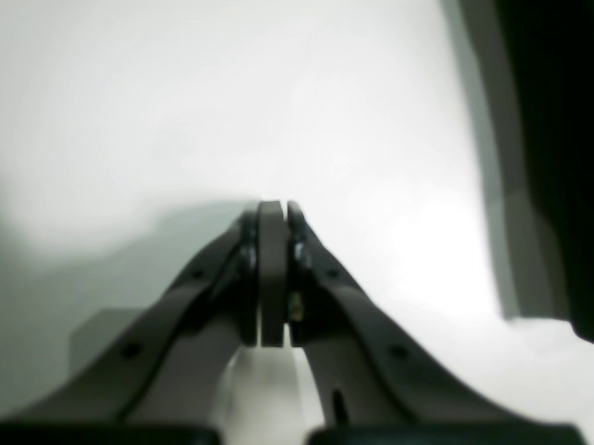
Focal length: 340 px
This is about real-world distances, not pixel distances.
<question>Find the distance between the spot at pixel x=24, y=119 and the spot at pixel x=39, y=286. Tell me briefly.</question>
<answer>About 0.066 m apart.</answer>
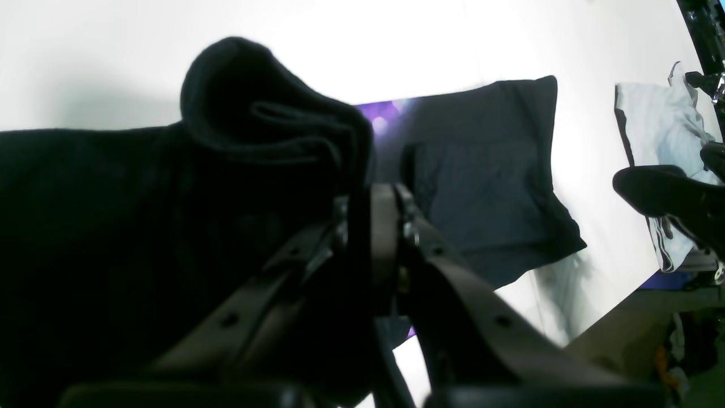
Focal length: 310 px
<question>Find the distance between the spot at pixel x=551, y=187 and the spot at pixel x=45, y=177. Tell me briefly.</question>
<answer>About 0.372 m apart.</answer>
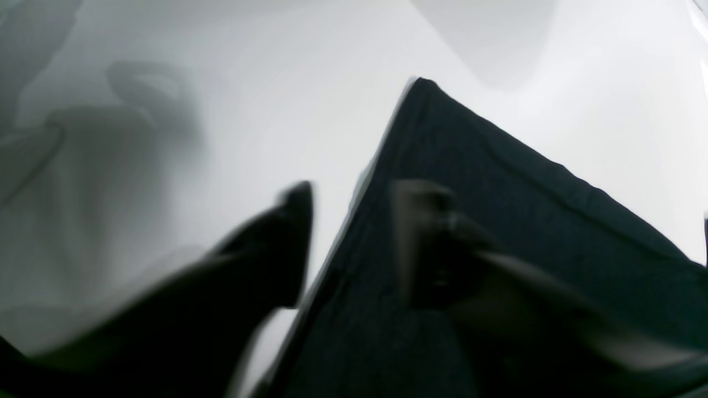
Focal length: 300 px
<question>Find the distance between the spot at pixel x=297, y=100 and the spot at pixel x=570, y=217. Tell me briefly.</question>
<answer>About 0.283 m apart.</answer>
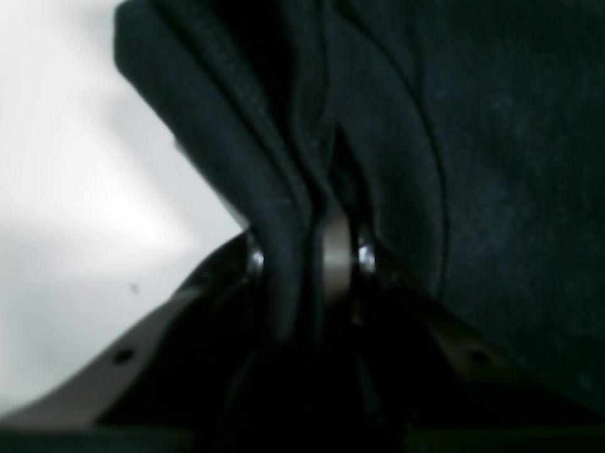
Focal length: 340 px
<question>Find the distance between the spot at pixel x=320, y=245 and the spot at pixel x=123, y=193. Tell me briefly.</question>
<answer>About 0.079 m apart.</answer>
